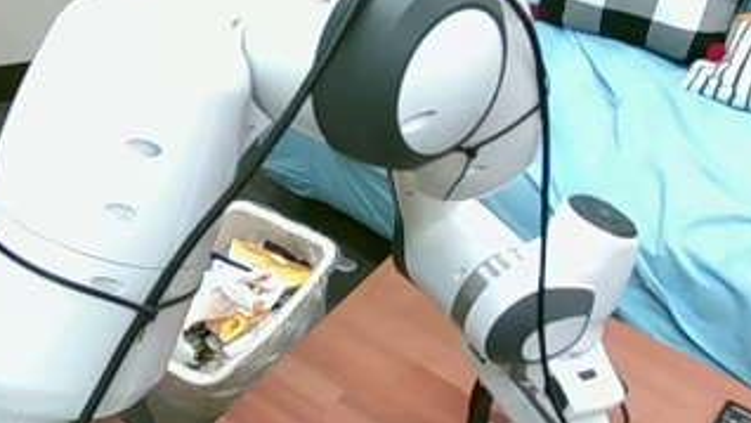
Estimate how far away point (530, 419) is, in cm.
91.6
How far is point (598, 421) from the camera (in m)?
0.862
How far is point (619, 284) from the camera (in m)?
0.816
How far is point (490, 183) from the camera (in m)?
0.591
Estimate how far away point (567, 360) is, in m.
0.858
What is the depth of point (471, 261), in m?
0.784
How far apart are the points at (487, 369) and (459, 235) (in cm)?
22.2
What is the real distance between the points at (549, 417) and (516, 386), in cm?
5.2
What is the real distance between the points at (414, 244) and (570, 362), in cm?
18.9
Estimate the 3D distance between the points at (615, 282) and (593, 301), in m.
0.037
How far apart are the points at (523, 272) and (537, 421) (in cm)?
20.8
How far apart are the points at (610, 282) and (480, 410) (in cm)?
25.8
